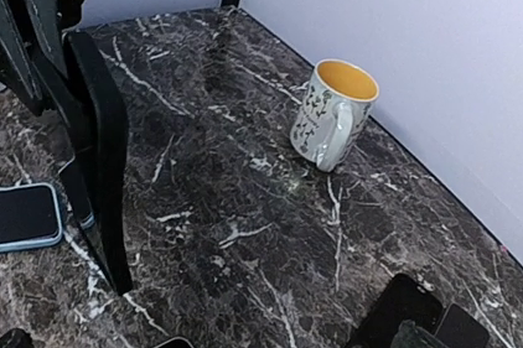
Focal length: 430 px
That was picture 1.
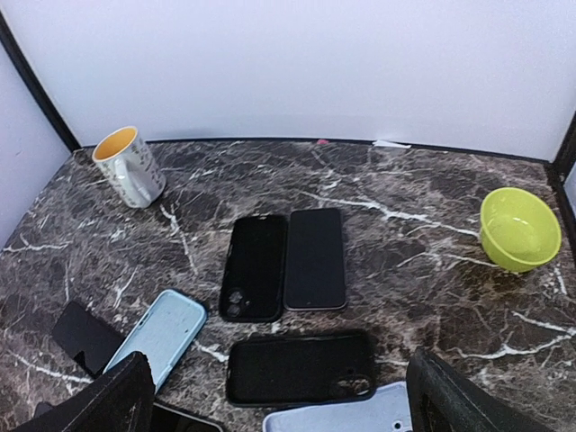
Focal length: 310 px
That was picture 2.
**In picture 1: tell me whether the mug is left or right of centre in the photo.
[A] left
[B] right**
[B]

